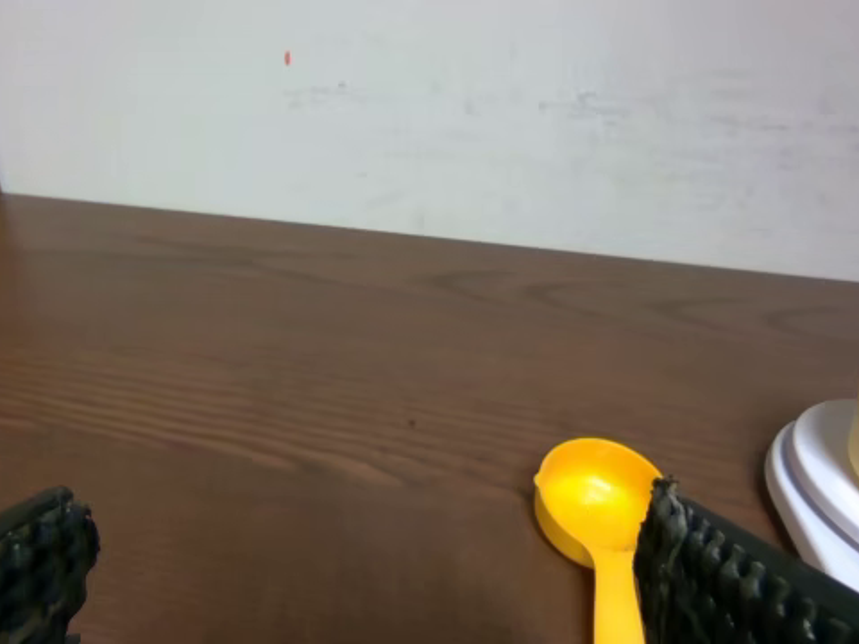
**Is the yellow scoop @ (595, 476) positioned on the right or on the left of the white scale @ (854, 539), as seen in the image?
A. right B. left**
B.

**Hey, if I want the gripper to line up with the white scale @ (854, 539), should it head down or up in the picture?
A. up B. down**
B.

